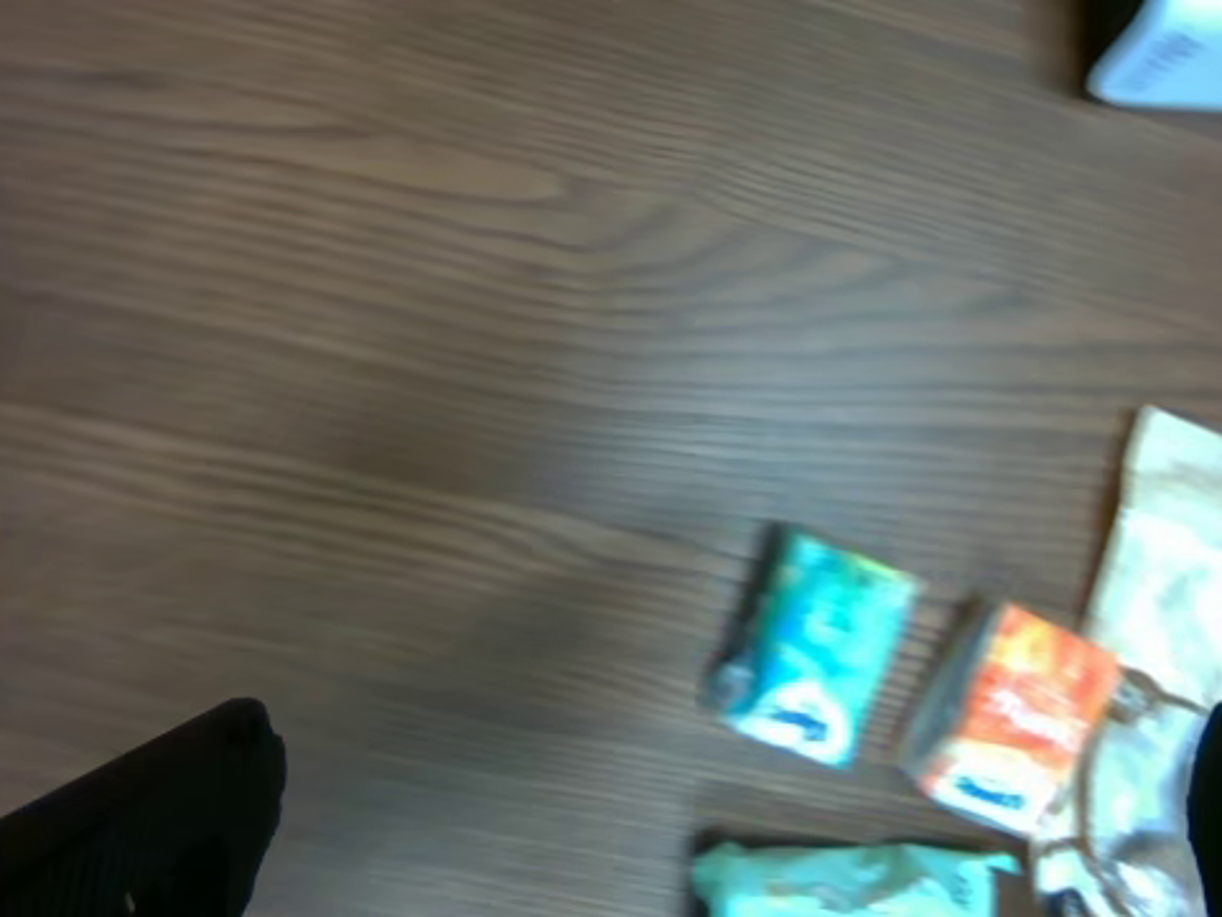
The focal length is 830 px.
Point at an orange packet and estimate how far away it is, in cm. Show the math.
Position in the image: (1019, 691)
Opposite edges: (956, 809), (1057, 626)
Size in pixels = sqrt((1057 - 956)^2 + (809 - 626)^2) = 209 px
True size: about 7.5 cm
Depth = focal length * true size / size in pixels = 830 * 7.5 / 209 = 29.8 cm
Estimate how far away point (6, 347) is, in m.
0.285
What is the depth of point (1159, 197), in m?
0.331
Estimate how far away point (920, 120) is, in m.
0.321
